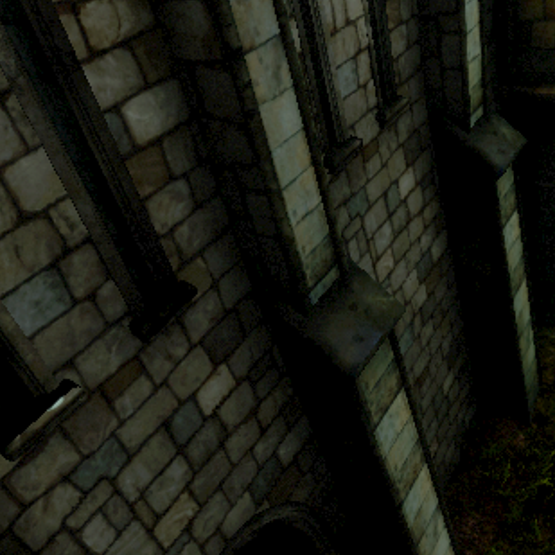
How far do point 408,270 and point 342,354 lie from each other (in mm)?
2507

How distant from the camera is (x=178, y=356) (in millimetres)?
4252

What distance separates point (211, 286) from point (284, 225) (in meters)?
0.76

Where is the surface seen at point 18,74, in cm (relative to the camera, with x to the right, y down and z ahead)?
(-123, -100, 297)

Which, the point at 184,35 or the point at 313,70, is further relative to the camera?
the point at 313,70

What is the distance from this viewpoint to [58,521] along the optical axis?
3773 mm

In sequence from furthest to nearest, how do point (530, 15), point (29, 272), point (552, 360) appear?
point (552, 360), point (530, 15), point (29, 272)

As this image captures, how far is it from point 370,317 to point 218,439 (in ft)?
5.06

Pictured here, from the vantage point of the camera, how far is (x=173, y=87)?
3674 mm

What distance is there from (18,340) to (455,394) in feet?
21.6

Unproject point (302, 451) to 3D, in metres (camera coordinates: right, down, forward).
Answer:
(0.29, 1.64, 5.59)

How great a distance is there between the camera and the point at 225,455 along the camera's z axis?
15.7 ft

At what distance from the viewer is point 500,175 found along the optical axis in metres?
6.15

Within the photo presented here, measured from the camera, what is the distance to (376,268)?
6060 millimetres

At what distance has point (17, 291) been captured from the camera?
10.7 ft

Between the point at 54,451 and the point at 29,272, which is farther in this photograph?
the point at 54,451

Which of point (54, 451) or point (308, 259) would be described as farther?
point (308, 259)

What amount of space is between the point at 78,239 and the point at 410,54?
13.4ft

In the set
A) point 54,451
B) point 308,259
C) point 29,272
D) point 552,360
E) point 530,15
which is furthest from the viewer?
point 552,360

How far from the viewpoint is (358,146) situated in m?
5.22

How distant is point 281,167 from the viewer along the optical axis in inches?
154

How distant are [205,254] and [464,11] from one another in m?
3.69

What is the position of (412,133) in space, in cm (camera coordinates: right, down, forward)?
(154, -162, 620)
